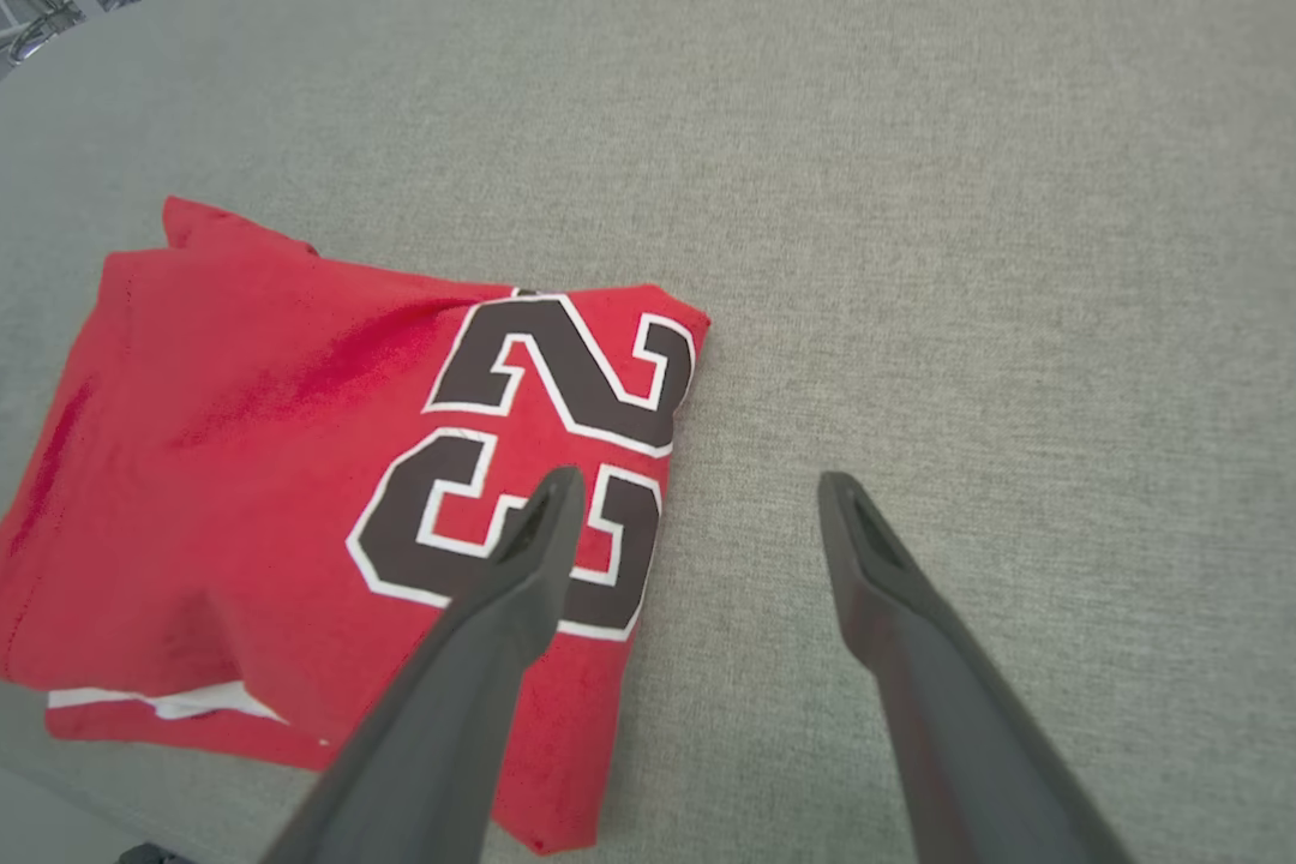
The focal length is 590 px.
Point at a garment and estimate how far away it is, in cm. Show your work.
Location: (319, 409)
Edge pixels: (273, 760), (382, 270)
Apparent size = sqrt((382 - 273)^2 + (760 - 270)^2) = 502 px
Physical size ≈ 15.9 cm
Depth = focal length * physical size / apparent size = 590 * 15.9 / 502 = 18.7 cm
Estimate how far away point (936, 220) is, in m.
0.194
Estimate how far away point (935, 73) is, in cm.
21.9
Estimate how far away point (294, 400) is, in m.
0.184
